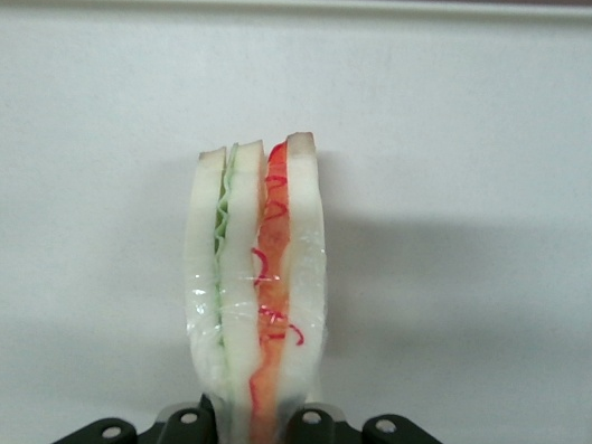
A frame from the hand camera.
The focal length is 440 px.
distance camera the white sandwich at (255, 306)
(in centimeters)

13.6 centimeters.

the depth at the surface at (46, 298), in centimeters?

23.2 centimeters.

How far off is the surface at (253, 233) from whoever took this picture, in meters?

0.150 meters.

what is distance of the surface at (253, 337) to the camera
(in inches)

5.1 inches.

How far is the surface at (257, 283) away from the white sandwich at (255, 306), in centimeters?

0.8 centimeters.

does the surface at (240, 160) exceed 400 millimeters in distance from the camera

No.

